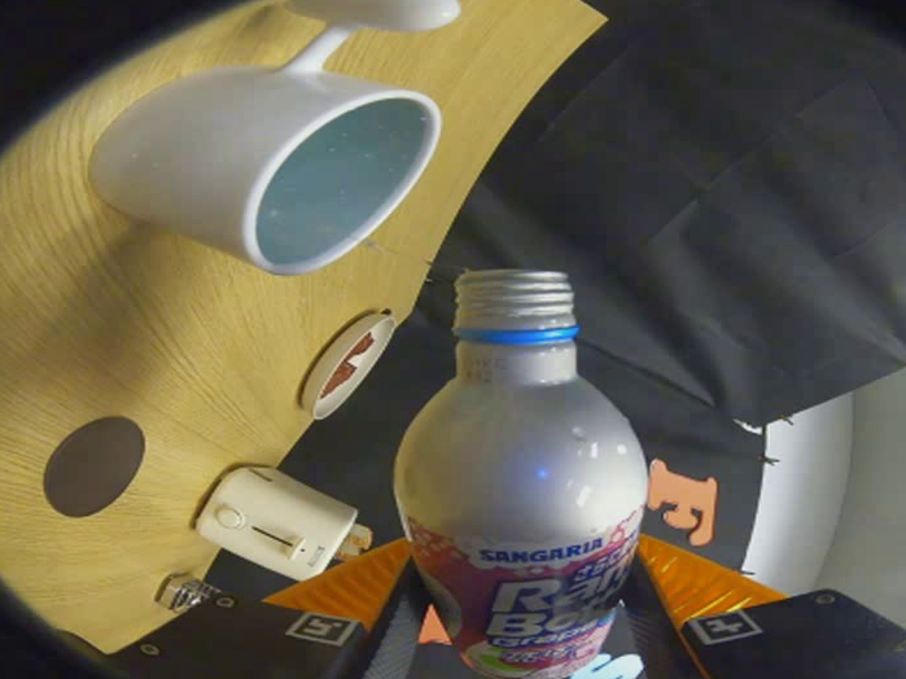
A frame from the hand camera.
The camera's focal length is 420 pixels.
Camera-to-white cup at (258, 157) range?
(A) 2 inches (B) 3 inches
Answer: (B) 3 inches
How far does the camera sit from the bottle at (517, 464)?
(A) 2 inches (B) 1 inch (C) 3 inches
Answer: (C) 3 inches
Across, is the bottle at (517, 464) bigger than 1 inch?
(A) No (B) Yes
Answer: (B) Yes
